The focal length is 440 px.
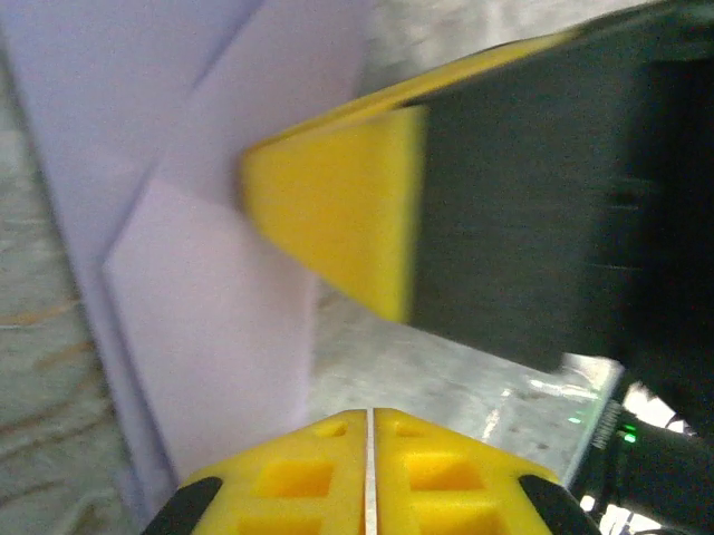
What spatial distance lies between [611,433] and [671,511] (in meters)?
0.05

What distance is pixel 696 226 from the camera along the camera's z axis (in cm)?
7.3

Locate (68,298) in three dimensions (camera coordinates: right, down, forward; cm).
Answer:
(-4.9, 0.5, 7.3)

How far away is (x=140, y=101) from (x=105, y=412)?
0.06m

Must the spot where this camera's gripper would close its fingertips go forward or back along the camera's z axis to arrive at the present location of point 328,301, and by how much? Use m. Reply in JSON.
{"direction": "forward", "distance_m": 0.021}

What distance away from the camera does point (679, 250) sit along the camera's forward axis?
75mm

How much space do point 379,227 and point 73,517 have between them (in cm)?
7.4

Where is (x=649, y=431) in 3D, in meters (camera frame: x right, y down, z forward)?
(0.196, 0.112, 0.295)

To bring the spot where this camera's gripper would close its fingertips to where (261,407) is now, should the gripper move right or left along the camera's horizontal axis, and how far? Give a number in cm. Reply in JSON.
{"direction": "left", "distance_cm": 2.5}

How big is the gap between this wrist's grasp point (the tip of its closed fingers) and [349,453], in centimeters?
2.3

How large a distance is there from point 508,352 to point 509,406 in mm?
137

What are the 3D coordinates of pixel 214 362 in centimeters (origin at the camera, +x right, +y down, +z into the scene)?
(-3.1, 2.0, 9.3)

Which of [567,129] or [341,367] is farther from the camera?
[341,367]

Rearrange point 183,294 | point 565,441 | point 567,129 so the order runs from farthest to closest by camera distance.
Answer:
point 565,441, point 183,294, point 567,129

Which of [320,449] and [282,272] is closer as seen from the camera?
[320,449]

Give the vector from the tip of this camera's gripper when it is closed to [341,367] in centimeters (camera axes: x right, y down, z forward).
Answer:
(-0.7, -0.8, 2.7)

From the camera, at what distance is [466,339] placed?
0.07 meters

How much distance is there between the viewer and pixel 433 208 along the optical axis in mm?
66

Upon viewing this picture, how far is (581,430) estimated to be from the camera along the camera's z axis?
0.28 metres

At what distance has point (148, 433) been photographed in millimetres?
84

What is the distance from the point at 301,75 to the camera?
0.10 metres

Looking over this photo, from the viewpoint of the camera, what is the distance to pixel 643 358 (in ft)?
0.27

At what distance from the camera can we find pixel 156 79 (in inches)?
3.11

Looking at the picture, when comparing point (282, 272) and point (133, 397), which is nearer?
point (133, 397)

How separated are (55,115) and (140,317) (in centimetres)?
3.6

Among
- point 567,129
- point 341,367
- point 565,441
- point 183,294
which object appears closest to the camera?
point 567,129
